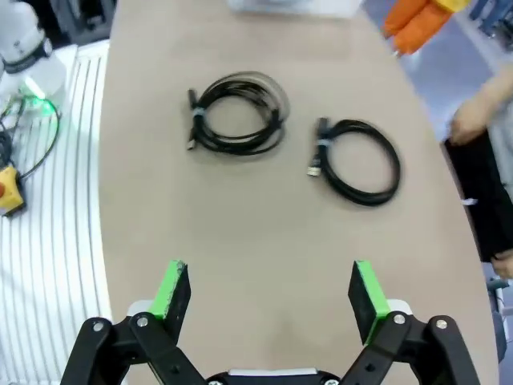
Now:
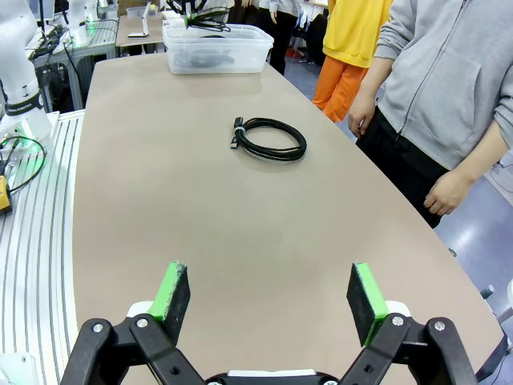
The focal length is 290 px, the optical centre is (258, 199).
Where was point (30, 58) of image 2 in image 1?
out of view
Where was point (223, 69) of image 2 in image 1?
[301, 9]
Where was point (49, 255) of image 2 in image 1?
[79, 273]
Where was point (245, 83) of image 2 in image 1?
[330, 36]
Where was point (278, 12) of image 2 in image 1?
out of view
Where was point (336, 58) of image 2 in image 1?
out of view
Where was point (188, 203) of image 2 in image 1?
[255, 277]
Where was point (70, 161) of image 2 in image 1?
[91, 128]
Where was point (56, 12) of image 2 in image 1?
out of view
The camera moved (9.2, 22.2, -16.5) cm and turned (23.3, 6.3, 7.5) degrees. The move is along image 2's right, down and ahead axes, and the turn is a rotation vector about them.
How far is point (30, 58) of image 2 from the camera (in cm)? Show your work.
Same point in image 1: out of view, so can't triangulate
Depth by eye ~ 128.4 cm
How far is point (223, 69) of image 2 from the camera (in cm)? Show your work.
Same point in image 1: (301, 9)
Lens distortion: too large to triangulate
Depth by eye ~ 81.3 cm
